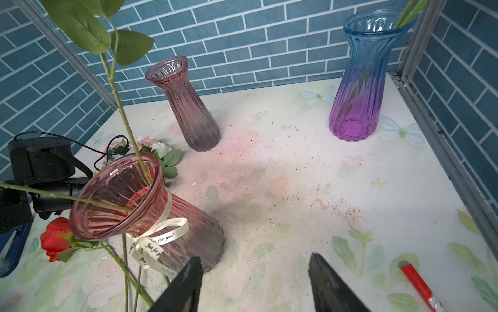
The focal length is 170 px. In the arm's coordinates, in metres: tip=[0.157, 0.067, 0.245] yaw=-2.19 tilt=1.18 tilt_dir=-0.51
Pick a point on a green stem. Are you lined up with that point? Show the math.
Green stem: at (76, 198)
Where the gripper would land if it went straight down: (288, 300)
Offset right in the image ~ -0.198 m
Offset up in the image ~ 0.073 m
Image right, in the arm's axes = (cos(yaw), sin(yaw)) = (cos(-2.19), sin(-2.19)) = (-0.580, -0.814)
Image up, in the arm's axes = (-sin(yaw), cos(yaw)) = (0.814, -0.580)
Move = offset right * image right + offset up * image up = -0.198 * (-0.580, -0.814) + 0.073 * (0.814, -0.580) = (0.174, 0.119) m
Goal = tip + move = (0.157, 0.067) + (0.174, 0.119) = (0.331, 0.186) m
Length of the move = sqrt(0.174**2 + 0.119**2) = 0.211 m
Lined up (within 0.02 m)? 0.211 >= 0.02, so no
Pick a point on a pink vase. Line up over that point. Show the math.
Pink vase: at (120, 186)
Where the gripper would land if it went straight down: (288, 300)
Offset right in the image ~ -0.183 m
Offset up in the image ~ 0.100 m
Image right, in the arm's axes = (cos(yaw), sin(yaw)) = (cos(-2.19), sin(-2.19)) = (-0.580, -0.814)
Image up, in the arm's axes = (-sin(yaw), cos(yaw)) = (0.814, -0.580)
Move = offset right * image right + offset up * image up = -0.183 * (-0.580, -0.814) + 0.100 * (0.814, -0.580) = (0.188, 0.091) m
Goal = tip + move = (0.157, 0.067) + (0.188, 0.091) = (0.345, 0.158) m
Length of the move = sqrt(0.188**2 + 0.091**2) = 0.209 m
Lined up already (within 0.02 m)? 0.209 >= 0.02, so no
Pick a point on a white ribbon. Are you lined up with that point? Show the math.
White ribbon: at (147, 256)
Where the gripper would land if it went straight down: (288, 300)
Offset right in the image ~ -0.142 m
Offset up in the image ~ 0.032 m
Image right, in the arm's axes = (cos(yaw), sin(yaw)) = (cos(-2.19), sin(-2.19)) = (-0.580, -0.814)
Image up, in the arm's axes = (-sin(yaw), cos(yaw)) = (0.814, -0.580)
Move = offset right * image right + offset up * image up = -0.142 * (-0.580, -0.814) + 0.032 * (0.814, -0.580) = (0.108, 0.097) m
Goal = tip + move = (0.157, 0.067) + (0.108, 0.097) = (0.265, 0.164) m
Length of the move = sqrt(0.108**2 + 0.097**2) = 0.145 m
Lined up (within 0.02 m)? 0.145 >= 0.02, so no
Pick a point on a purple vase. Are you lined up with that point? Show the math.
Purple vase: at (372, 35)
Where the gripper would land if it went straight down: (288, 300)
Offset right in the image ~ 0.186 m
Offset up in the image ~ 0.296 m
Image right, in the arm's axes = (cos(yaw), sin(yaw)) = (cos(-2.19), sin(-2.19)) = (-0.580, -0.814)
Image up, in the arm's axes = (-sin(yaw), cos(yaw)) = (0.814, -0.580)
Move = offset right * image right + offset up * image up = 0.186 * (-0.580, -0.814) + 0.296 * (0.814, -0.580) = (0.133, -0.323) m
Goal = tip + move = (0.157, 0.067) + (0.133, -0.323) = (0.290, -0.256) m
Length of the move = sqrt(0.133**2 + (-0.323)**2) = 0.349 m
Lined up (within 0.02 m)? 0.349 >= 0.02, so no
